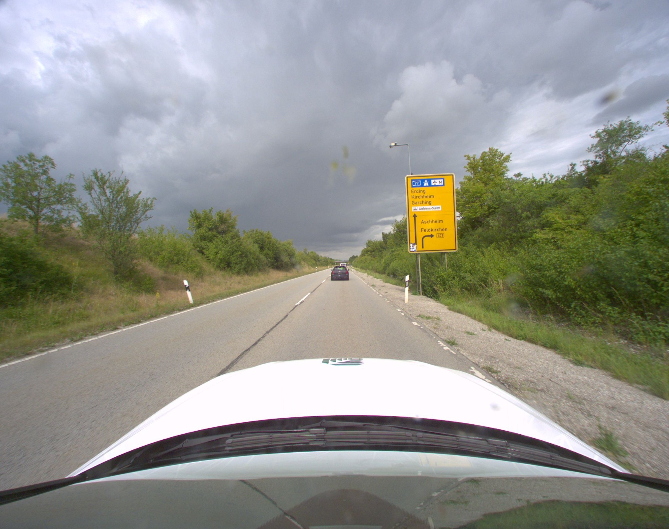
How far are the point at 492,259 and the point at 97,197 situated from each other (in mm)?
17202

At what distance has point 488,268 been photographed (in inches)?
406

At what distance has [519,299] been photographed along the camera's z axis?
787 centimetres

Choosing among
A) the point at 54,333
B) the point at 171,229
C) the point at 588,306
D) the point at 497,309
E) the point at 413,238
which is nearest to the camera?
the point at 588,306

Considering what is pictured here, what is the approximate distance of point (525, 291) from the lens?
727 cm

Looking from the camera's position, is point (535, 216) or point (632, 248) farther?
point (535, 216)

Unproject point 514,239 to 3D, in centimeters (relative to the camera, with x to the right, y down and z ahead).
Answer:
(862, -115, 1228)

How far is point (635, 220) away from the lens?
5.77 meters

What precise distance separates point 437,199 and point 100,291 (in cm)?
1551

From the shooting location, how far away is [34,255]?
8.62 meters

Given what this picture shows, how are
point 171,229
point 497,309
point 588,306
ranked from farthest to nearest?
point 171,229 → point 497,309 → point 588,306

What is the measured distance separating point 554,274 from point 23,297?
50.1ft

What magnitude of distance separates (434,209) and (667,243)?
311 inches

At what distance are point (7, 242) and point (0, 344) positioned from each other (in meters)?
4.59

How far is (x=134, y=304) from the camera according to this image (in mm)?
10545

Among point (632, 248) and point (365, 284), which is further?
point (365, 284)

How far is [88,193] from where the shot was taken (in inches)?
429

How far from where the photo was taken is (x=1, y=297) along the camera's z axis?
723 cm

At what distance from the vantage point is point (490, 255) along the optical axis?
1062 cm

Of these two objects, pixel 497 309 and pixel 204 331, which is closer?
pixel 204 331

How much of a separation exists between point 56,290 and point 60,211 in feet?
14.7

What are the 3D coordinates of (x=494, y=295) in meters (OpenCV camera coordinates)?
(5.47, 1.13, 8.81)

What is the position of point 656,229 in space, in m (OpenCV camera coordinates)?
(6.29, -0.66, 4.97)
